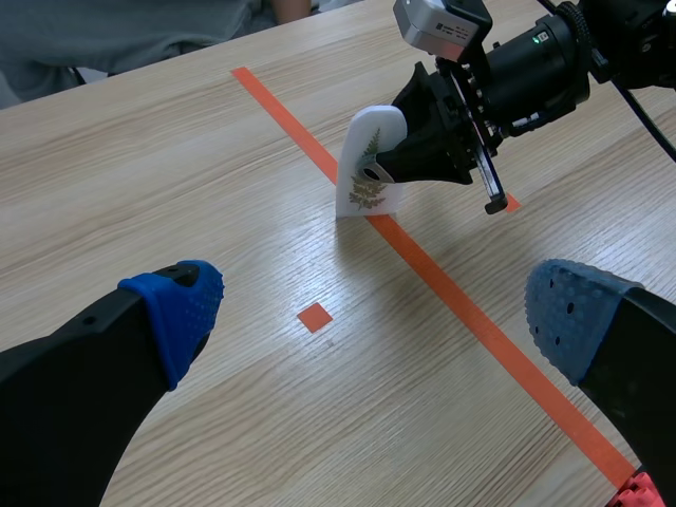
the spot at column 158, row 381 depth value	9.1 cm
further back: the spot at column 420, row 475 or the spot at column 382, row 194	The spot at column 382, row 194
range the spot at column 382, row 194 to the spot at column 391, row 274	6.8 cm
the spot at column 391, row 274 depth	34.4 cm
